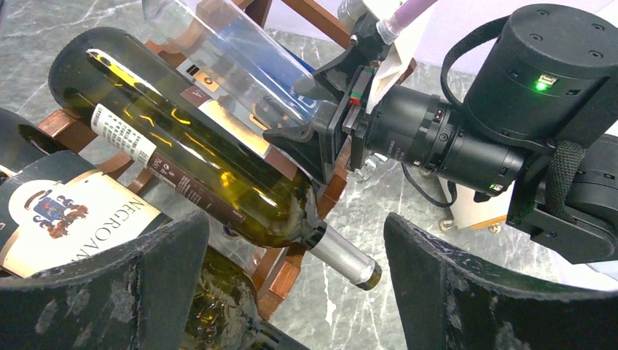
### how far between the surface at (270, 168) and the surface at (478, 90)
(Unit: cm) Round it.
15

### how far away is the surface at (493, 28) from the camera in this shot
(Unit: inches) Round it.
7

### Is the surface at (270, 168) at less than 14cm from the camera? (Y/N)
N

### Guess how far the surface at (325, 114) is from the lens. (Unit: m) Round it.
0.20

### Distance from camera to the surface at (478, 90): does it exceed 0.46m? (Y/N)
N

